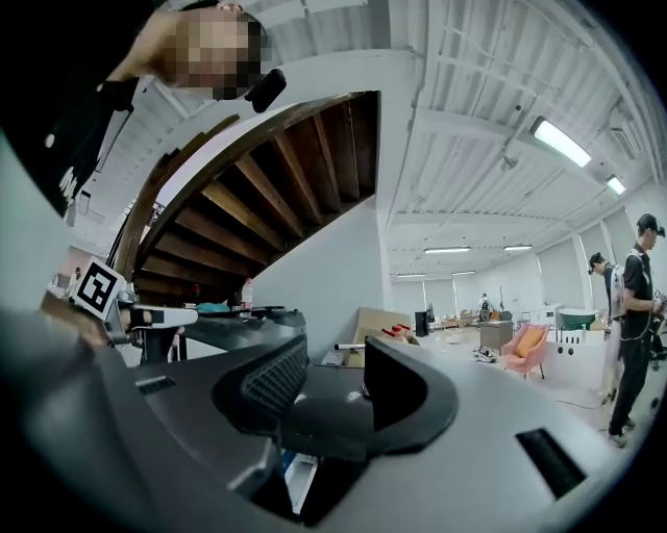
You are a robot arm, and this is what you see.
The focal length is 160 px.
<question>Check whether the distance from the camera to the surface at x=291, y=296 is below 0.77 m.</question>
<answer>no</answer>
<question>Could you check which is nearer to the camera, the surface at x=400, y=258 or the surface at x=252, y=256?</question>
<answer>the surface at x=252, y=256</answer>
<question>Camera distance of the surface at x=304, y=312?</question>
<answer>1.72 m</answer>
